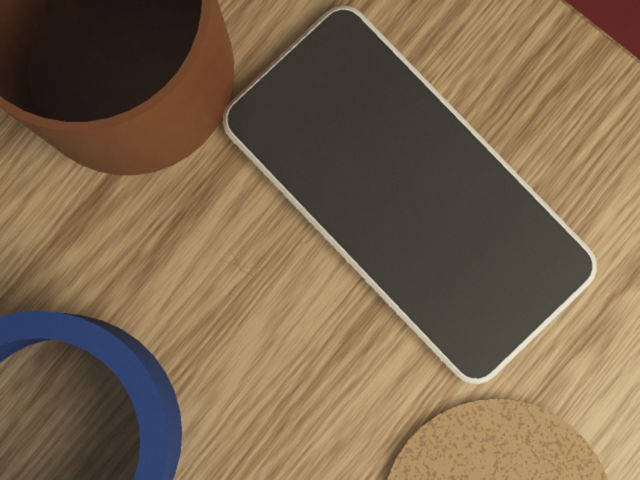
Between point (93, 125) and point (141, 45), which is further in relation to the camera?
point (141, 45)

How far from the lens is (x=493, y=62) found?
1.766ft

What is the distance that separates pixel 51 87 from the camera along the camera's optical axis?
534 millimetres

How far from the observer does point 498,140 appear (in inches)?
21.09

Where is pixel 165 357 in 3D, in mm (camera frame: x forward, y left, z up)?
(529, 62, -47)

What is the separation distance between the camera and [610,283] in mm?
531

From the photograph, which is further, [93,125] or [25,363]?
[25,363]

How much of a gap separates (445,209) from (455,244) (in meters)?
0.01

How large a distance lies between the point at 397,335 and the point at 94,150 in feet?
0.48

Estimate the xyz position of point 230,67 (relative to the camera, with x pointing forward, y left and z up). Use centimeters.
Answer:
(51.7, 3.5, 6.8)

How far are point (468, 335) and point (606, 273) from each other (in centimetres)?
6.2

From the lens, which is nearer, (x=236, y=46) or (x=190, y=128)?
(x=190, y=128)

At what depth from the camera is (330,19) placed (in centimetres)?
53.2

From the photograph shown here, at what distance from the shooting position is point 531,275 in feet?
1.72

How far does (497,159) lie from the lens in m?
0.53

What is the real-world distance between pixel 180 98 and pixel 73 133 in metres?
0.04

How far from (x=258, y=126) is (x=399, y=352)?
0.350 feet

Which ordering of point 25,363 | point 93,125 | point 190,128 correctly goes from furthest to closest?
1. point 25,363
2. point 190,128
3. point 93,125

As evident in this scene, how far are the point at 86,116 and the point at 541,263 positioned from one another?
0.629 feet

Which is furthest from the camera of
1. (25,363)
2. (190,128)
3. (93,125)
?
(25,363)

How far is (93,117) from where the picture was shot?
0.53 meters

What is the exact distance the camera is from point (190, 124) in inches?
19.18

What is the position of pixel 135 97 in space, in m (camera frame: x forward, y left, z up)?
(0.534, 0.075, 0.058)
